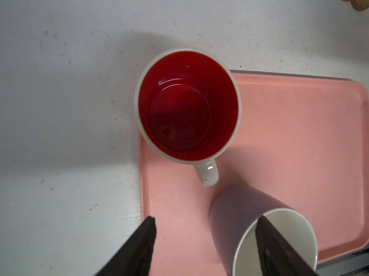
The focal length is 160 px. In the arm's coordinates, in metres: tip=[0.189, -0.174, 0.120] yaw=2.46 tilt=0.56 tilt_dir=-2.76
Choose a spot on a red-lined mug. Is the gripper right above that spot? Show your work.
Red-lined mug: at (187, 105)
Where the gripper would land: (180, 178)
Error right in the picture ~ 0.008 m
Error up in the picture ~ 0.087 m
Picture right, in the arm's axes = (cos(yaw), sin(yaw)) = (cos(2.46), sin(2.46)) = (-0.777, 0.630)
Picture up, in the arm's axes = (-sin(yaw), cos(yaw)) = (-0.630, -0.777)
Move = error right * picture right + error up * picture up = 0.008 * (-0.777, 0.630) + 0.087 * (-0.630, -0.777) = (-0.061, -0.063) m
Goal = tip + move = (0.189, -0.174) + (-0.061, -0.063) = (0.128, -0.237) m
Distance to move = sqrt((-0.061)**2 + (-0.063)**2) = 0.088 m
Lined up (within 0.02 m)? 0.088 >= 0.02, so no
